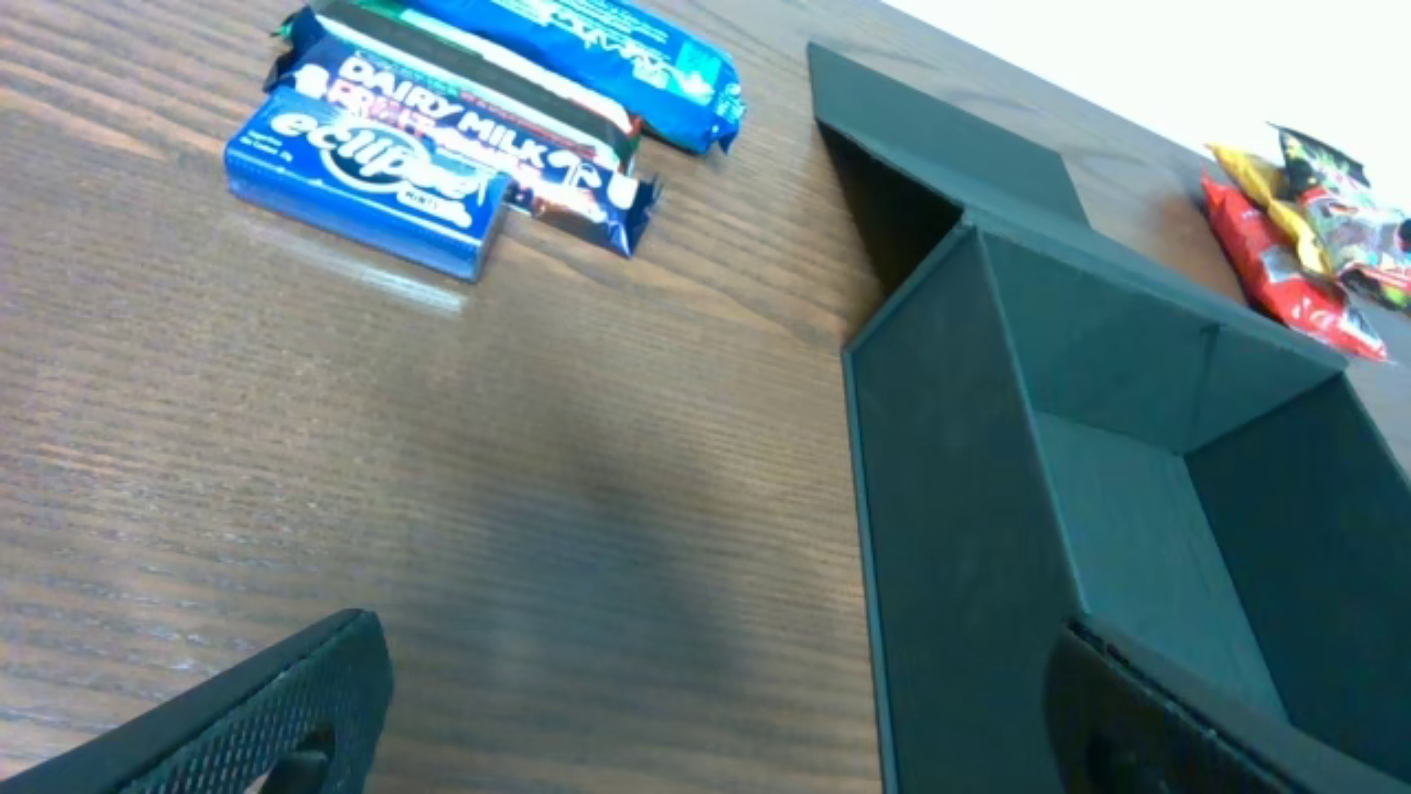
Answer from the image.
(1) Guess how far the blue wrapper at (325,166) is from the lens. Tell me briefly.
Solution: Looking through the camera, the blue wrapper at (325,166) is about 220 mm away.
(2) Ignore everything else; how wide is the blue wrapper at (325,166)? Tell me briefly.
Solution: The blue wrapper at (325,166) is roughly 40 mm across.
